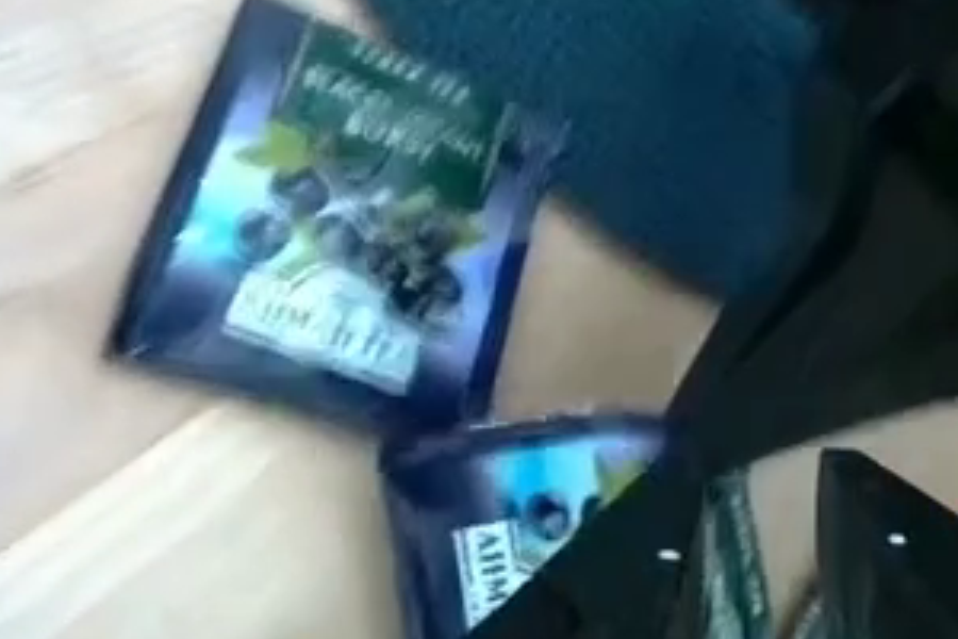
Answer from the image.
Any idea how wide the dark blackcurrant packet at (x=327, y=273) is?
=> 6.4 cm
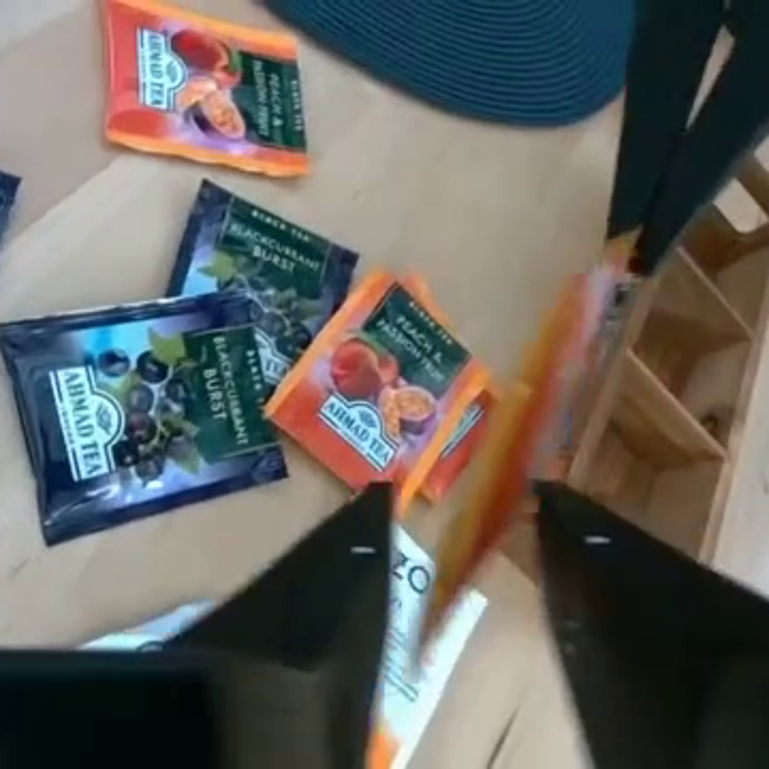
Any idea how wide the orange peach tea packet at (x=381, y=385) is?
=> 6.5 cm
